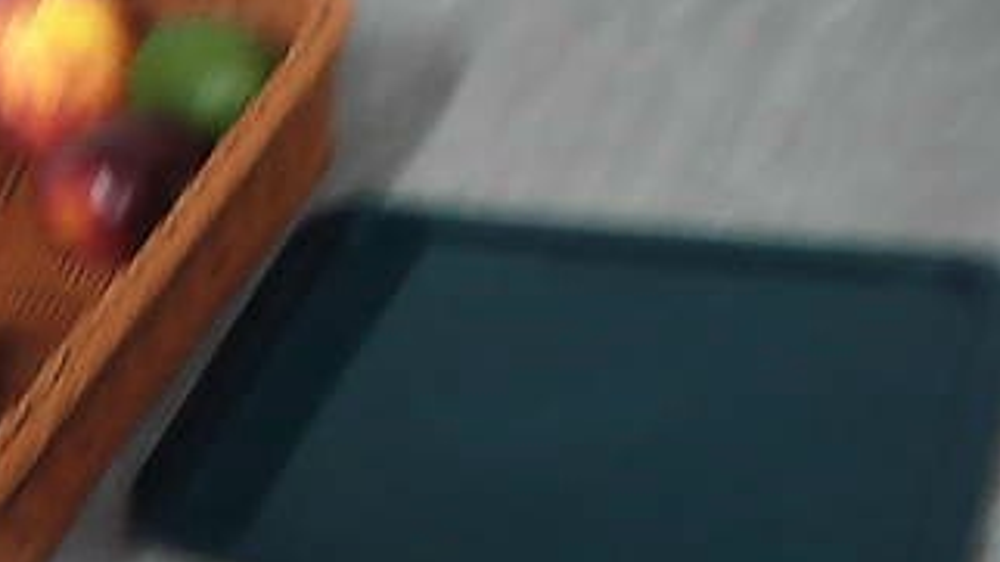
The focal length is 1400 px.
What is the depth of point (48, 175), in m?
0.510
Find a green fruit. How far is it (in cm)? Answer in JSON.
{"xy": [200, 69], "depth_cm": 52.7}
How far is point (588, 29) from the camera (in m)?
0.574
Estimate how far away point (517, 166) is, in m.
0.534
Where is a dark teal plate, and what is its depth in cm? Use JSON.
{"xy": [697, 457], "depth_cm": 41.9}
